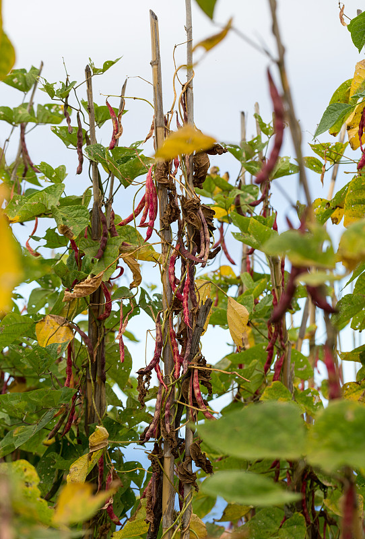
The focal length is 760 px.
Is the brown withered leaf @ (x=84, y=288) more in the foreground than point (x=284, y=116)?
No

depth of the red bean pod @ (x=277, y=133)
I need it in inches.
Roughly 38.0 inches

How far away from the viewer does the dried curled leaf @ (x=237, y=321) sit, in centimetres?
Roughly 181.9 centimetres

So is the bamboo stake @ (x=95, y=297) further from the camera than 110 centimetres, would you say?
Yes

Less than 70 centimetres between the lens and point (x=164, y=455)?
No

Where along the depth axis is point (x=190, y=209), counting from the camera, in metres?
Roughly 1.679 metres

